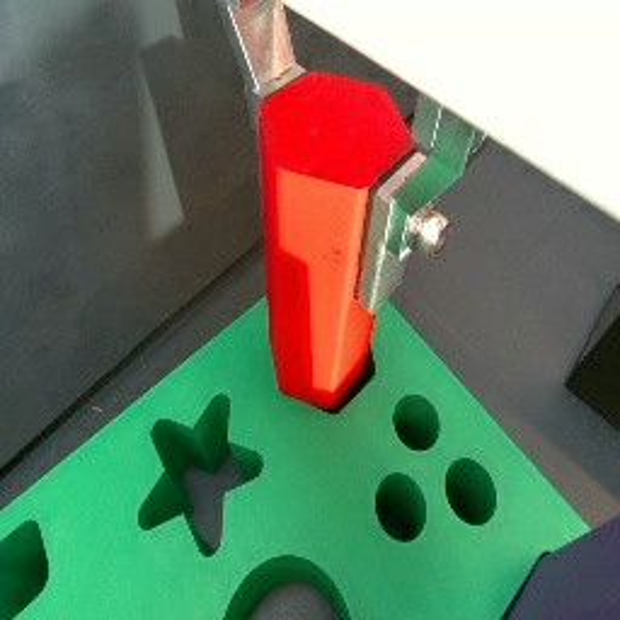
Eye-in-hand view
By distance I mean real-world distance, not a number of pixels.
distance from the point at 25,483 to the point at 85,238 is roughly 11.6 cm
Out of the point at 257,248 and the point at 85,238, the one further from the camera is the point at 257,248.
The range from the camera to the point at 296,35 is 30.5 cm.
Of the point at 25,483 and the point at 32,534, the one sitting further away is the point at 25,483.
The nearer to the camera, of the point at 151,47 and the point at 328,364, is the point at 328,364.
